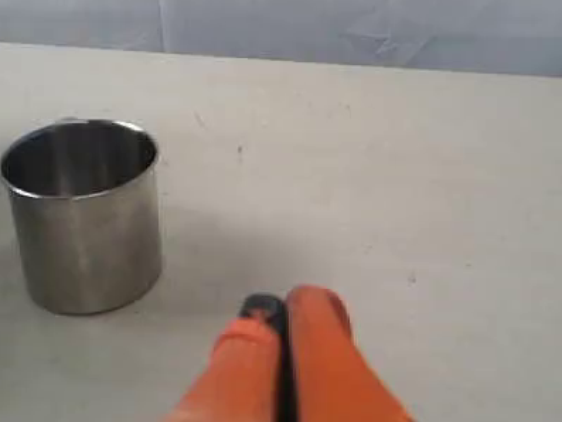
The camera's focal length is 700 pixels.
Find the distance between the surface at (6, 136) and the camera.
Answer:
The surface at (6, 136) sits 56.7 cm from the camera.
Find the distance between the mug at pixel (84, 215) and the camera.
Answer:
The mug at pixel (84, 215) sits 36.1 cm from the camera.
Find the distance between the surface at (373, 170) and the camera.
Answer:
The surface at (373, 170) sits 53.1 cm from the camera.
